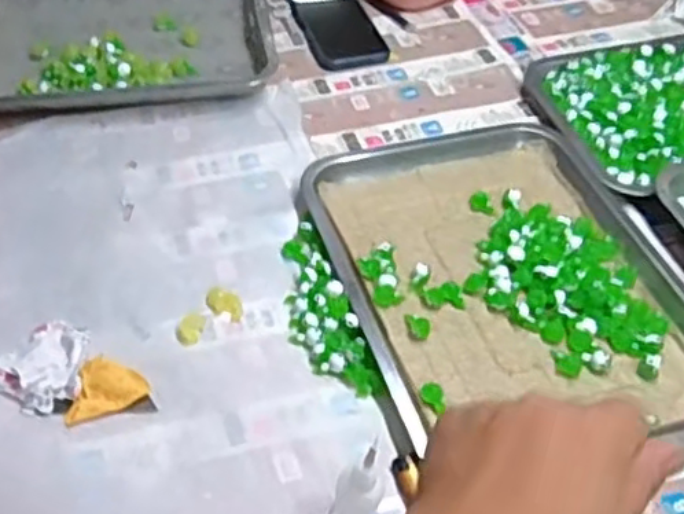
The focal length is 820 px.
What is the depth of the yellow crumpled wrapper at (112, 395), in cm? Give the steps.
Edge pixels: (63, 417), (151, 392)
True size: about 6.9 cm
Size in the image = sqrt((151 - 63)^2 + (417 - 392)^2) = 91 px
Distance = focal length * true size / size in the image = 820 * 6.9 / 91 = 62.2 cm
